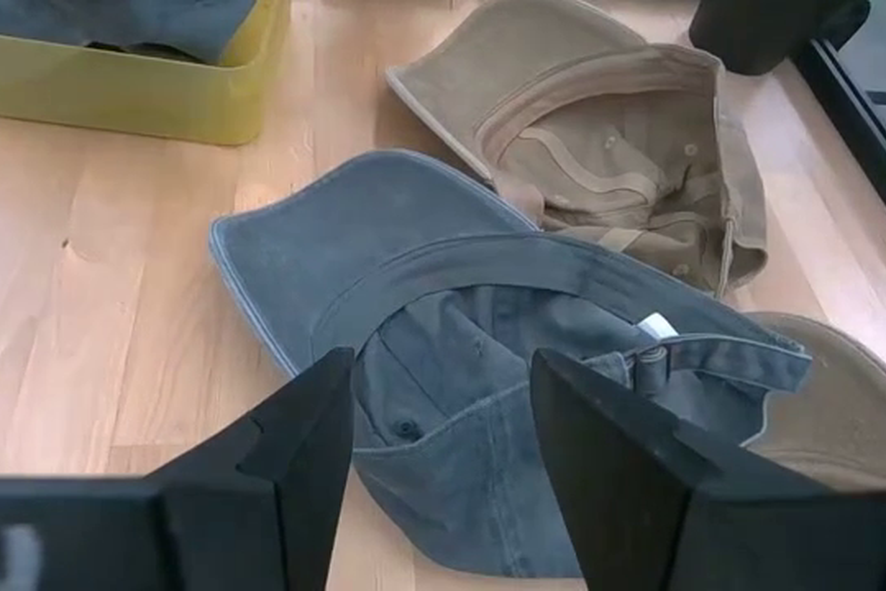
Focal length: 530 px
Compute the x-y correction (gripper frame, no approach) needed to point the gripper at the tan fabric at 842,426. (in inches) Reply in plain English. The sideways and vertical offset from the gripper's axis to the tan fabric at 842,426 is 8.6 in right and 4.0 in down.
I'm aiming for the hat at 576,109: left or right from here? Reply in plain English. Compared with the jaws, the hat at 576,109 is off to the right.
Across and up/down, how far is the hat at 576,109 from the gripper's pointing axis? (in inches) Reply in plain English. The in-plane displacement from the gripper axis to the hat at 576,109 amounts to 4.9 in right and 1.8 in up.
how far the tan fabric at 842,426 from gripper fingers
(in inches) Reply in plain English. The separation between the fingertips and the tan fabric at 842,426 measures 10.8 in.
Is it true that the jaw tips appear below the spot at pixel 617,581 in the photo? No.
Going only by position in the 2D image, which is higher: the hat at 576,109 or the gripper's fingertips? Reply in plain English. In the 2D image, the hat at 576,109 appears higher than the gripper's fingertips.
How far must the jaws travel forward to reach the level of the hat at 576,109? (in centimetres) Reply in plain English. To be level with the hat at 576,109, the gripper must still advance 31.0 cm.
